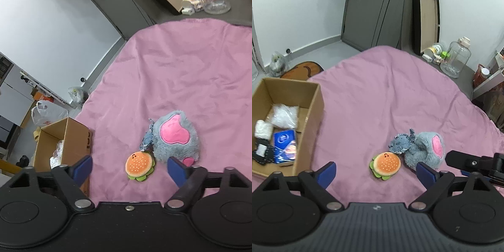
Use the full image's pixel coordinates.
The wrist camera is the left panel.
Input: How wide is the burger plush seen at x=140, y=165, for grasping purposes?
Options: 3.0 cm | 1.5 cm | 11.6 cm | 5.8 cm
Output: 5.8 cm
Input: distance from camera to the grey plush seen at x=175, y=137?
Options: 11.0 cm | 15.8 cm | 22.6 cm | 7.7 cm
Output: 22.6 cm
